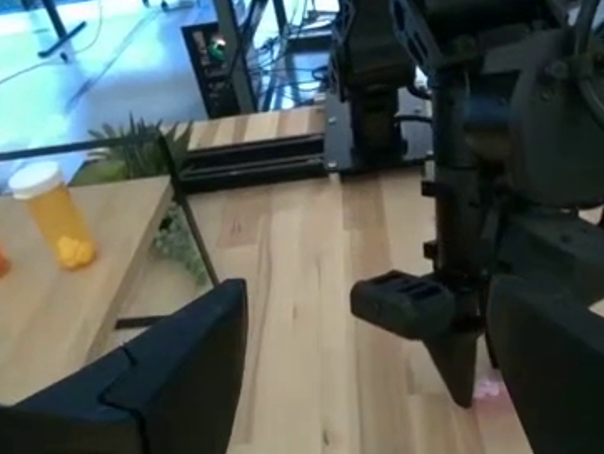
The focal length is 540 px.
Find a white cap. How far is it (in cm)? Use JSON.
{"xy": [35, 179], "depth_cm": 28.2}
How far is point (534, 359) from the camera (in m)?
0.087
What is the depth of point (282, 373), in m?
0.413
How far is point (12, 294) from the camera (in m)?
0.304
